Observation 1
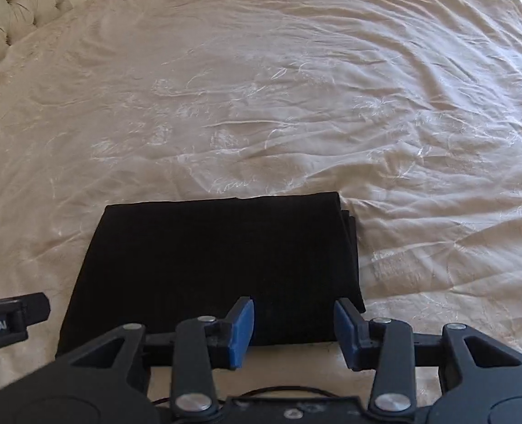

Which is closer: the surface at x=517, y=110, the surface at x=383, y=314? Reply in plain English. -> Going with the surface at x=383, y=314.
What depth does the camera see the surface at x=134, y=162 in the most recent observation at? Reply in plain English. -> It's 47.6 cm away.
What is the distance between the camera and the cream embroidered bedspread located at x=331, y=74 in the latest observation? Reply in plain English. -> It's roughly 54.1 cm from the lens.
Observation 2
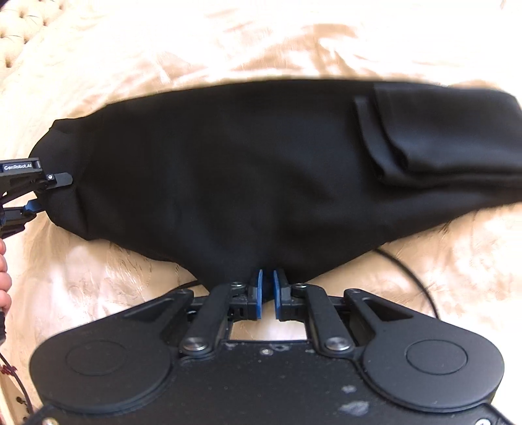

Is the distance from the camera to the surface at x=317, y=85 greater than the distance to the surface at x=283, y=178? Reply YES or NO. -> YES.
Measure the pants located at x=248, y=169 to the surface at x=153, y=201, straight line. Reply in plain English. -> It's about 6.6 cm.
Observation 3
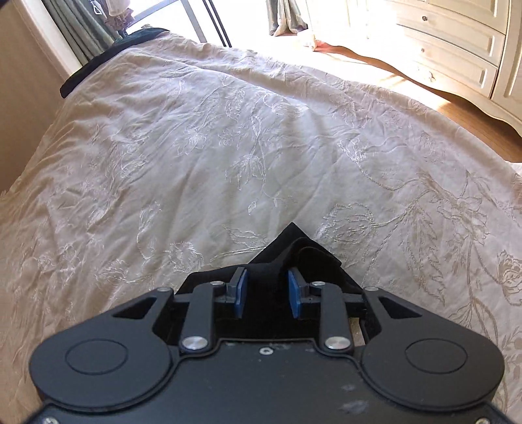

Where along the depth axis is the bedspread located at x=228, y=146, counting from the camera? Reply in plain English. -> The camera is 30.0 cm from the bedspread located at x=228, y=146.
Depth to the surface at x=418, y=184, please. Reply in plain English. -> 18.8 cm from the camera.
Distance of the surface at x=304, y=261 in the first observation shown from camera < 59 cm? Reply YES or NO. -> YES.
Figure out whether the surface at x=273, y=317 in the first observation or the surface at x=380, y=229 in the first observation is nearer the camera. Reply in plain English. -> The surface at x=273, y=317 in the first observation is nearer.
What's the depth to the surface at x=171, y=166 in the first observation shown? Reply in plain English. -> Depth: 45.5 cm.
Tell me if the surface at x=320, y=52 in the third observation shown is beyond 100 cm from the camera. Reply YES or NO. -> YES.
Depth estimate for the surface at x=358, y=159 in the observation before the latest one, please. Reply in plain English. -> Looks like 14.1 cm.
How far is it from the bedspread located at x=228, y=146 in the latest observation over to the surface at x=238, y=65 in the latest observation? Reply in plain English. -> About 34.1 cm, straight-line.
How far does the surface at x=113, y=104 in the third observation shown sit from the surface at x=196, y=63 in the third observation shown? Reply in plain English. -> Roughly 27.1 cm in a straight line.
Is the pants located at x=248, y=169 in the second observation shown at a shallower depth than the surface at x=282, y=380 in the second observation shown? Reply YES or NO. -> NO.
